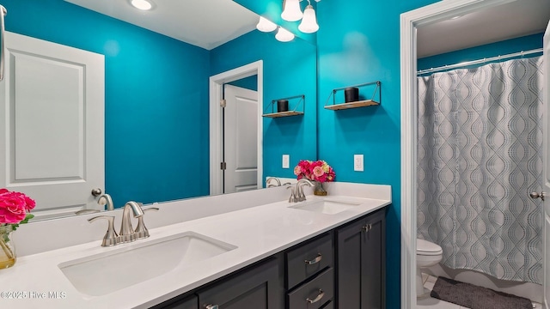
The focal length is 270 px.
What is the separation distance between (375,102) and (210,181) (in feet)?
3.83

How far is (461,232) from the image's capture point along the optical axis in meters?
2.53

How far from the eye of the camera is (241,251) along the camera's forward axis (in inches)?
35.3

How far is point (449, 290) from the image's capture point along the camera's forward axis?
2385mm

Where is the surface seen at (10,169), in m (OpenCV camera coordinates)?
(-0.84, 0.05, 0.87)

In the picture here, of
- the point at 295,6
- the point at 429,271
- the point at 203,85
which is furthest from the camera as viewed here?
the point at 429,271

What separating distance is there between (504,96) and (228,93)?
7.64 ft

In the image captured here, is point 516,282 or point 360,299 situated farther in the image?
point 516,282

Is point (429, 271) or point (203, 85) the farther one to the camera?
point (429, 271)

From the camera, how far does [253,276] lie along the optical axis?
0.86 meters

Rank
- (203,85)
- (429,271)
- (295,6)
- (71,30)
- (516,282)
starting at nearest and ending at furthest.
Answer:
(71,30) < (203,85) < (295,6) < (516,282) < (429,271)

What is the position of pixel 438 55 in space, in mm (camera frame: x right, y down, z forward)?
(1826, -1107, 3041)

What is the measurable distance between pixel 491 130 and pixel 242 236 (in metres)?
2.43

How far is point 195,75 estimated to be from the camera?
53.1 inches

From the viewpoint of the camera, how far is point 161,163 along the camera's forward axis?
1241 millimetres

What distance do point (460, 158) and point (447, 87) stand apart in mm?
681

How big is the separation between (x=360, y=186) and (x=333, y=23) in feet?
4.05

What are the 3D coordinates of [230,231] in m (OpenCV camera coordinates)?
(-0.19, 0.32, 1.15)

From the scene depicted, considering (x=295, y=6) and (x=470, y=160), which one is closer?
(x=295, y=6)

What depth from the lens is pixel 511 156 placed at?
2270mm

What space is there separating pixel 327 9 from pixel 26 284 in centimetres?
227

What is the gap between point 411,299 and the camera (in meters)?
1.73

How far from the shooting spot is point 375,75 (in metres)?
1.84
